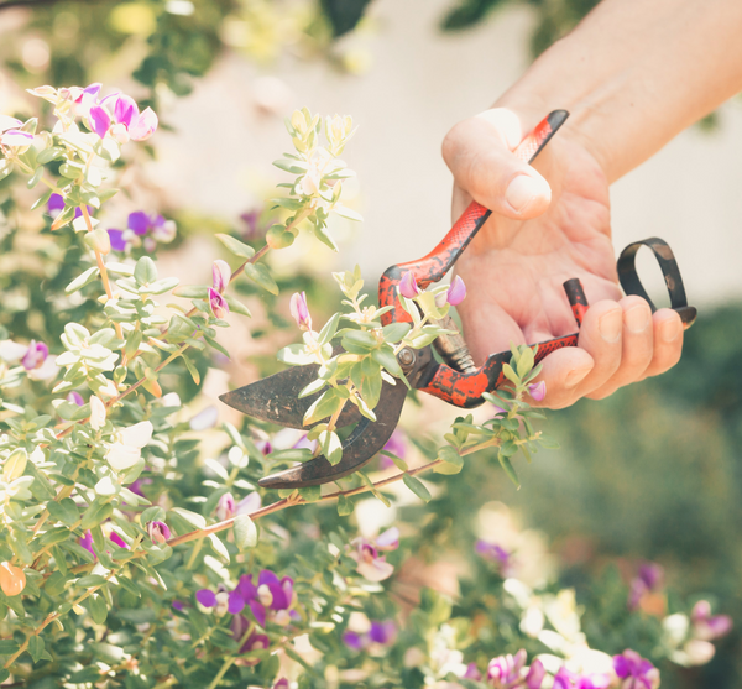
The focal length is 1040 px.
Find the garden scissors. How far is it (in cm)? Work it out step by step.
Location: (424, 363)
Opposite edges: (261, 481), (662, 240)
Size in pixels = sqrt((662 - 261)**2 + (481 - 240)**2) = 468 px
True size ~ 21.0 cm
Depth = focal length * true size / size in pixels = 1040 * 21.0 / 468 = 46.7 cm
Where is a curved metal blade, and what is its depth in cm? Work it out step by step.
Location: (351, 447)
Opposite edges: (266, 487), (406, 396)
Size in pixels = sqrt((406 - 266)**2 + (487 - 396)**2) = 167 px
True size ~ 7.0 cm
Depth = focal length * true size / size in pixels = 1040 * 7.0 / 167 = 43.6 cm
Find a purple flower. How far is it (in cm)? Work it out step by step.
Location: (264, 598)
Opposite edges: (229, 595), (292, 600)
Size in pixels = sqrt((292 - 229)**2 + (600 - 595)**2) = 63 px
True size ~ 2.7 cm
Depth = focal length * true size / size in pixels = 1040 * 2.7 / 63 = 44.6 cm
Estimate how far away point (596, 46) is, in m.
0.64
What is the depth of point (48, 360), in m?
0.47
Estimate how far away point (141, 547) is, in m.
0.38
